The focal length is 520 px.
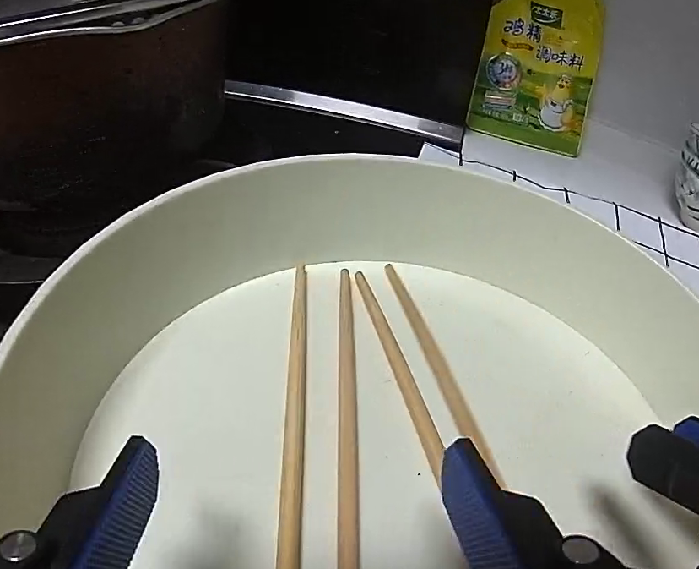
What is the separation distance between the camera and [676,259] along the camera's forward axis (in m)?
0.368

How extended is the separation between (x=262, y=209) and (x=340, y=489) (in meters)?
0.124

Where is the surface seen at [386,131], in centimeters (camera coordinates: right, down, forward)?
(3.6, -14.2, 46.8)

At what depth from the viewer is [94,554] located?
7.2cm

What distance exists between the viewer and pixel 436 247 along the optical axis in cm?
26.3

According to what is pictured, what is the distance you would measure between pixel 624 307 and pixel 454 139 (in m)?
0.282

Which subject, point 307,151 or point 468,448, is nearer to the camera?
point 468,448

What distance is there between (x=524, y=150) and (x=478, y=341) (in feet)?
1.038

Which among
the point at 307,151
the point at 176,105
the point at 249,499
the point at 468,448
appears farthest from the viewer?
the point at 307,151

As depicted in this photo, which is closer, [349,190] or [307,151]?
[349,190]

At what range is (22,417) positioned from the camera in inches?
5.02

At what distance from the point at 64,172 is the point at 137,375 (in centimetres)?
9.8

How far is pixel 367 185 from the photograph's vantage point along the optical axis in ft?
0.795

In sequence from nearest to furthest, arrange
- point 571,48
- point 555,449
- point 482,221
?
1. point 555,449
2. point 482,221
3. point 571,48

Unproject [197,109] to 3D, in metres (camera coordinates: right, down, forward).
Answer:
(-0.076, -0.090, 0.244)

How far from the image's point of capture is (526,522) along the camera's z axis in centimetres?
8.3

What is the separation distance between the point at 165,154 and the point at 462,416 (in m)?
0.181

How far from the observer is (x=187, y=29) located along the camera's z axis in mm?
201

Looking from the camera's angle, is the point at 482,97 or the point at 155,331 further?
the point at 482,97

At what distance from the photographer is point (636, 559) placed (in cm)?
16.1

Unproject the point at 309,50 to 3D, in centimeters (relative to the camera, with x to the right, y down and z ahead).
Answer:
(-3.4, -22.4, 45.8)

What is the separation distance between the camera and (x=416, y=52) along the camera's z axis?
437 millimetres
